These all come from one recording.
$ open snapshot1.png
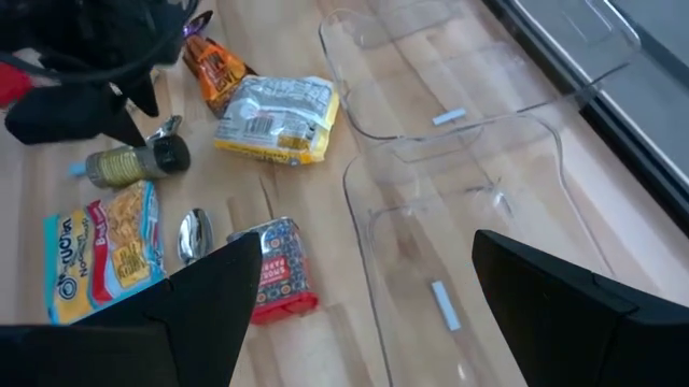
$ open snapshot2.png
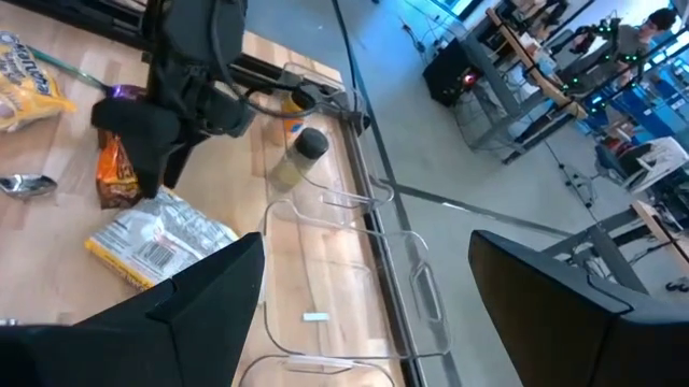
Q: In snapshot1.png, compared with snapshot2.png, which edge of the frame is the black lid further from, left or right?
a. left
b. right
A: b
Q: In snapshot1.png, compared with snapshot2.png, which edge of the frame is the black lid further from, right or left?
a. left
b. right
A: b
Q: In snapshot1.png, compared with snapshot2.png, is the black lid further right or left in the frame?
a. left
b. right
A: a
